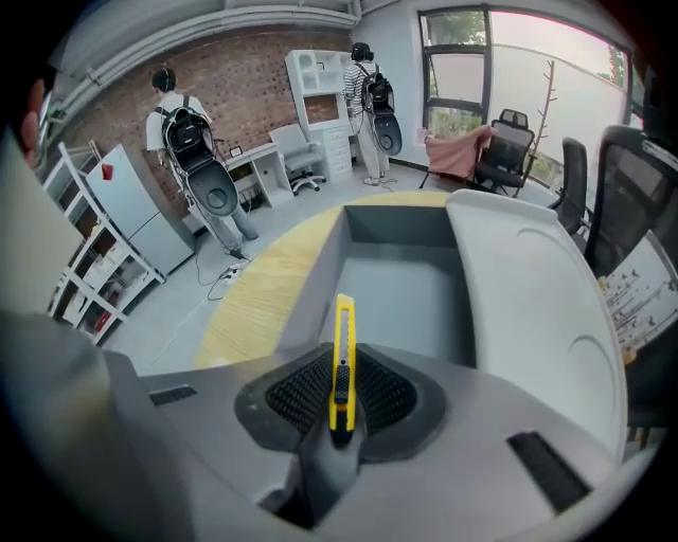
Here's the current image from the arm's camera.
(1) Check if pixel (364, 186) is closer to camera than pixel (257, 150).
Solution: No.
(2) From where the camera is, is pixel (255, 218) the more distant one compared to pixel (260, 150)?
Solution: Yes.
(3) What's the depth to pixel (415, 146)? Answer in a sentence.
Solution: Looking through the camera, pixel (415, 146) is about 2.13 m away.
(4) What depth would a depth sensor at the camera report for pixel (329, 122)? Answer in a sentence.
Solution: The distance from the camera to pixel (329, 122) is 2.03 m.
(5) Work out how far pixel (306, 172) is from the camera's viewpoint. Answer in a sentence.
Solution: Measured from the camera, pixel (306, 172) is 2.38 m away.
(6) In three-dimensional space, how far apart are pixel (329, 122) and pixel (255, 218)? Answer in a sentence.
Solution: The Euclidean distance from pixel (329, 122) to pixel (255, 218) measures 1.91 m.
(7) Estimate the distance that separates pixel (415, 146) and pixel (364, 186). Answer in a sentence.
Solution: The Euclidean distance from pixel (415, 146) to pixel (364, 186) measures 1.25 m.
